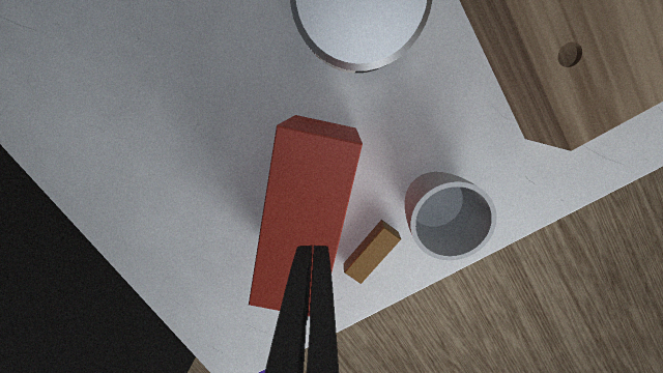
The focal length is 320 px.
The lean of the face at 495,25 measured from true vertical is 0°.
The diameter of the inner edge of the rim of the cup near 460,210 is 2 inches.
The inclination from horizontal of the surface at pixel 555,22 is 0°.
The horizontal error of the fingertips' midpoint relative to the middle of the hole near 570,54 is 7 inches.
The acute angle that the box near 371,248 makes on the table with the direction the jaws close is 53°.
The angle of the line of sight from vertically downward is 17°.
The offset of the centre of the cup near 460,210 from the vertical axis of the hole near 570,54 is 5 inches.
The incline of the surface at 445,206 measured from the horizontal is 0°.
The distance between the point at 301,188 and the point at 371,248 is 4 inches.
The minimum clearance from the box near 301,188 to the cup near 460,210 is 2 inches.
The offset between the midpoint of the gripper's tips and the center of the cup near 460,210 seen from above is 3 inches.
